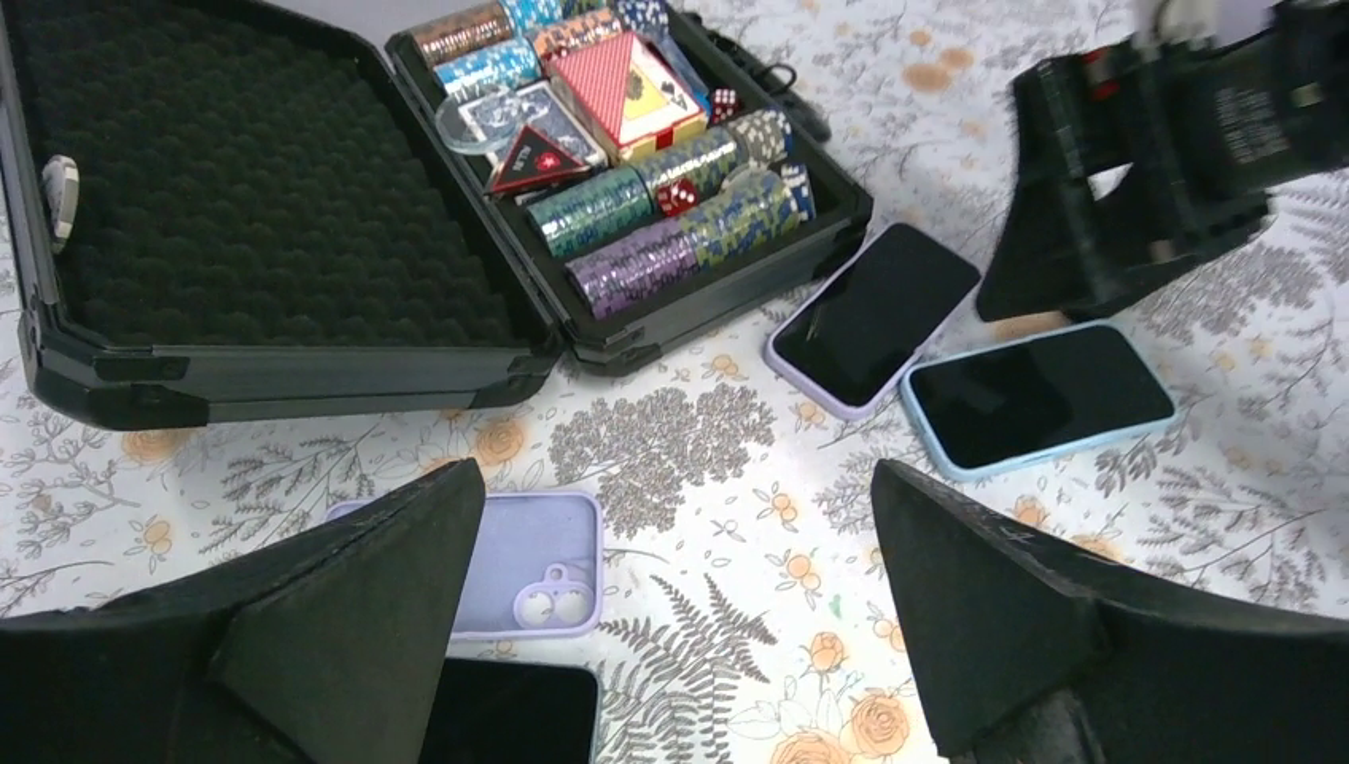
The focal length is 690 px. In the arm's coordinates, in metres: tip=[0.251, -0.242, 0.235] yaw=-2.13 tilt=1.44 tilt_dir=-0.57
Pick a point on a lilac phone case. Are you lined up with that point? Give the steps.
Lilac phone case: at (850, 413)
Spot straight below the gripper: (666, 668)
Offset right in the picture ≈ 0.105 m
Offset up in the picture ≈ 0.136 m
Picture right, in the arm's axes = (cos(yaw), sin(yaw)) = (cos(-2.13), sin(-2.13)) = (-0.531, -0.848)
Picture up, in the arm's axes = (-sin(yaw), cos(yaw)) = (0.848, -0.531)
Move = offset right × picture right + offset up × picture up = 0.105 × (-0.531, -0.848) + 0.136 × (0.848, -0.531) = (0.060, -0.161) m
New position = tip + move = (0.251, -0.242) + (0.060, -0.161) = (0.311, -0.403) m
Length of the move = √(0.060² + (-0.161)²) = 0.172 m
Lined up (within 0.02 m)? 0.172 ≥ 0.02, so no
